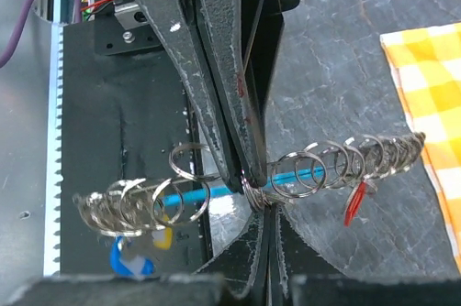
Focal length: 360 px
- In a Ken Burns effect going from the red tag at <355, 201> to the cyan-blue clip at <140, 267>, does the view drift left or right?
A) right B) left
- B) left
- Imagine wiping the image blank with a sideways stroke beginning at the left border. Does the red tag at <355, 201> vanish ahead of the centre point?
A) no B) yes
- A) no
